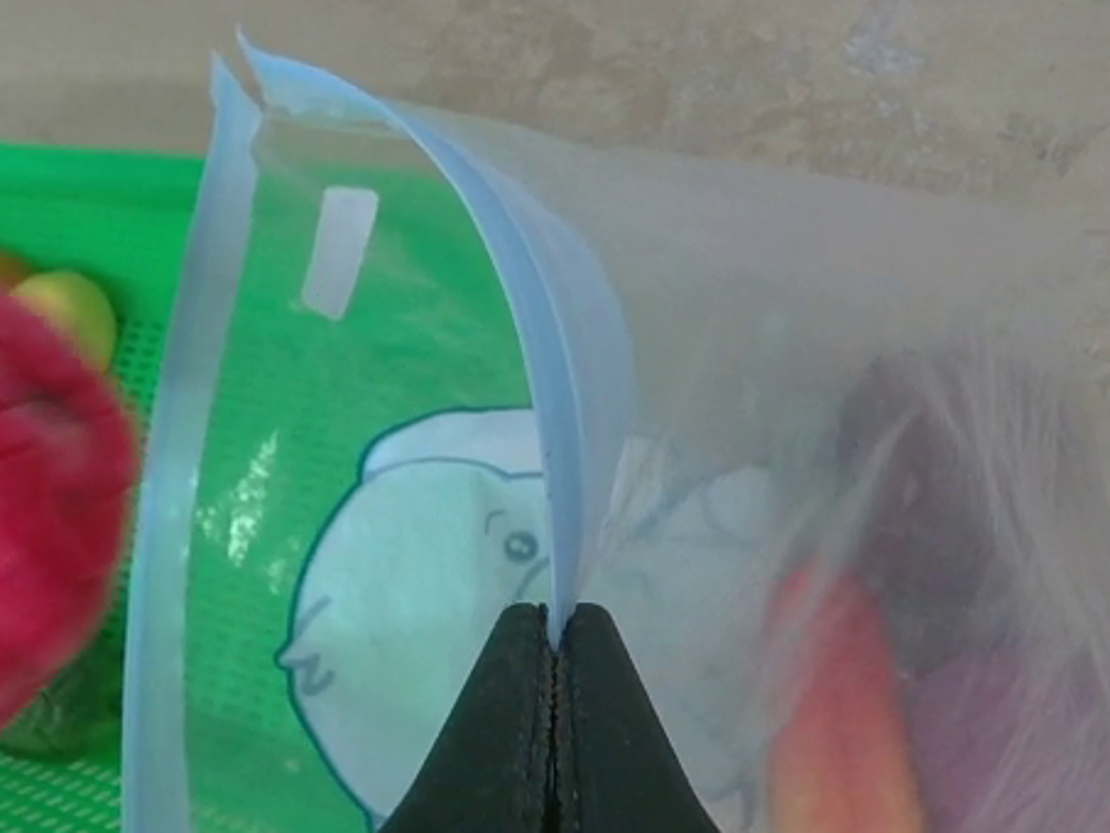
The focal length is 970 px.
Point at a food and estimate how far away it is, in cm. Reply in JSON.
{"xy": [841, 787], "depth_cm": 30.4}
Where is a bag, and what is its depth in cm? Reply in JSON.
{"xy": [902, 660], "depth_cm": 31.1}
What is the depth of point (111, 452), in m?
0.141
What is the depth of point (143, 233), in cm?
40.2
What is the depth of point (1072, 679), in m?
0.302
